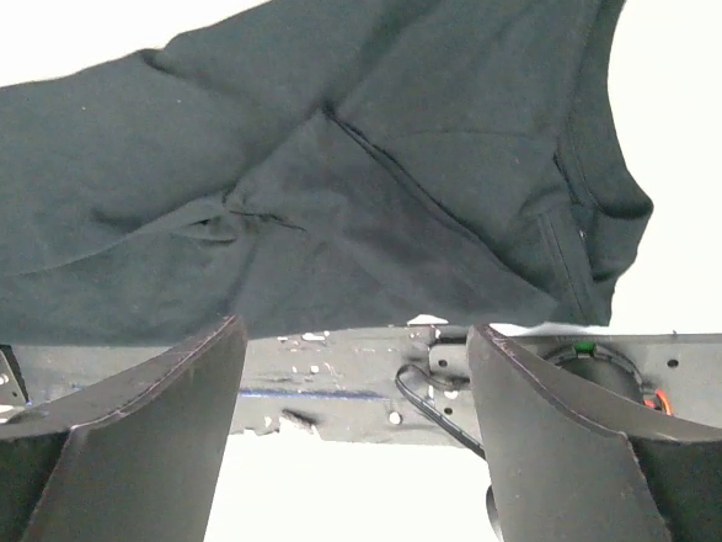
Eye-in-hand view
camera-to-point at <148, 62> distance (cm)	30.8
Distance (the point at <431, 372>, the point at <263, 212>) (cm)	16.1
viewer distance to the point at <263, 212> (cm)	30.4
